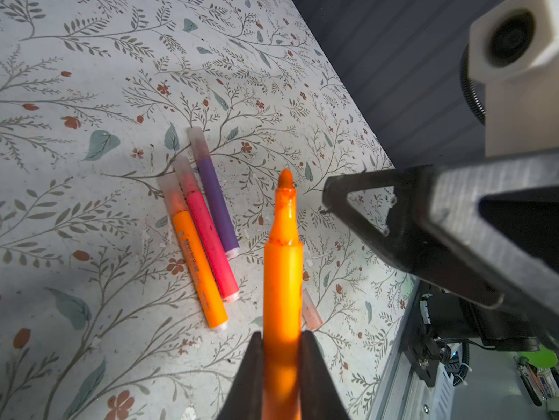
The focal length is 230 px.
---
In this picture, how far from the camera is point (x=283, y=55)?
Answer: about 18.0 inches
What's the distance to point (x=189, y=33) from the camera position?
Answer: about 12.5 inches
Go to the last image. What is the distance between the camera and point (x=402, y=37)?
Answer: about 21.1 inches
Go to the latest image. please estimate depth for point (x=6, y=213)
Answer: about 5.9 inches
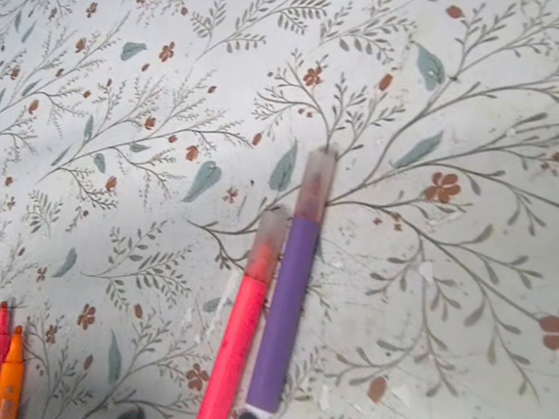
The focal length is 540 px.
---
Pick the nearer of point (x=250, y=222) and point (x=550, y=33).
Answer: point (x=550, y=33)
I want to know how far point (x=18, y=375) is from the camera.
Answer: about 14.8 inches
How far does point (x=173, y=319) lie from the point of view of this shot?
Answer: about 13.1 inches
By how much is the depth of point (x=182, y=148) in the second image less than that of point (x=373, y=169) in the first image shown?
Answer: 5.0 inches
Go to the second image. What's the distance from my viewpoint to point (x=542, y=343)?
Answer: about 9.5 inches
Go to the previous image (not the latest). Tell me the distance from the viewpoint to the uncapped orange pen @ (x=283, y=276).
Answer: about 3.0 inches
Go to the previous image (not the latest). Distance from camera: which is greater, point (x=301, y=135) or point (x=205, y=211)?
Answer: point (x=301, y=135)
